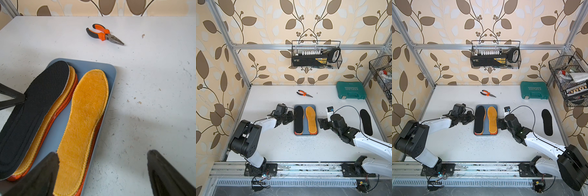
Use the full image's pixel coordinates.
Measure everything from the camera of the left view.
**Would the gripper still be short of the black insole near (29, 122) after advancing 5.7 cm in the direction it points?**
Yes.

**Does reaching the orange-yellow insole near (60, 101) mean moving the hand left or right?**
Left.

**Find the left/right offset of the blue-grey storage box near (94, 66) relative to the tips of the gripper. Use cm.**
1.8 cm to the left.

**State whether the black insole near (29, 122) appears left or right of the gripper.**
Left.

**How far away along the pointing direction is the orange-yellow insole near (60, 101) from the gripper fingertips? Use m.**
Approximately 0.149 m.

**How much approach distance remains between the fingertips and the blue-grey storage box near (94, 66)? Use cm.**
Approximately 21.7 cm.

